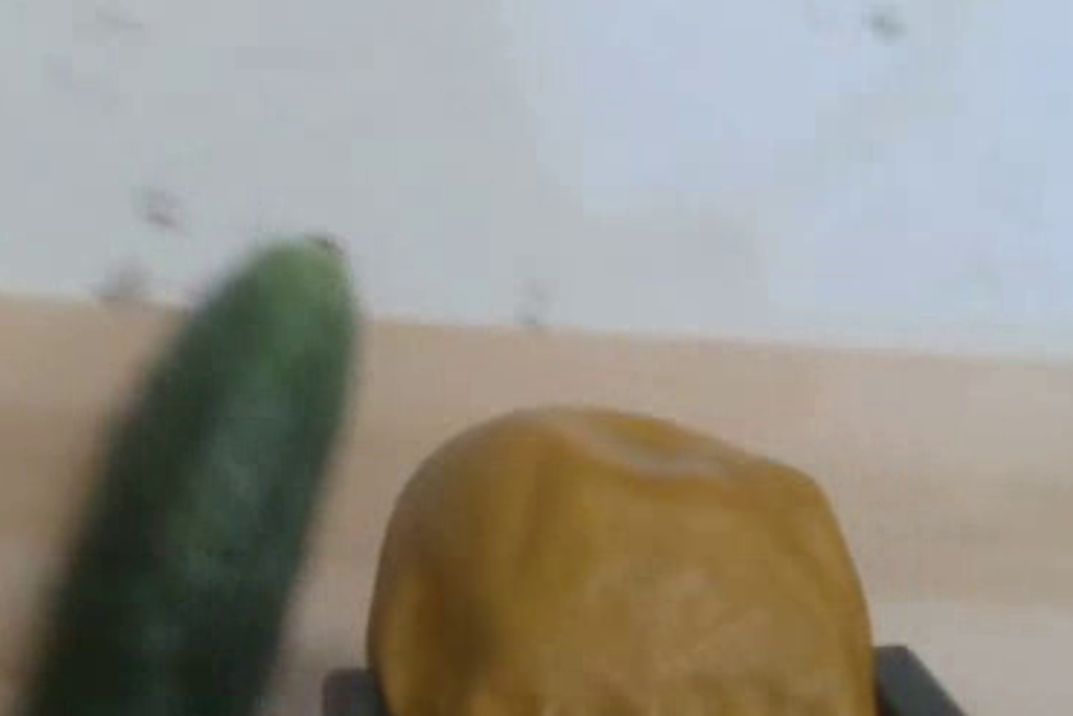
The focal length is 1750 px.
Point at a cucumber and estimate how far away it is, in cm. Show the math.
Pixel: (192, 555)
Edges: (53, 589), (277, 658)
Span in the image = √((277 − 53)² + (658 − 589)²) = 234 px
Real span ≈ 3.9 cm
Distance = focal length × real span / span in the image = 1750 × 3.9 / 234 = 29.2 cm
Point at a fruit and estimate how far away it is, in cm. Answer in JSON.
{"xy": [633, 697], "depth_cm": 15.9}
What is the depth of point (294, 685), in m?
0.316
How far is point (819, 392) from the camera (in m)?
0.334
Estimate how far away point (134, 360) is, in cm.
33.8
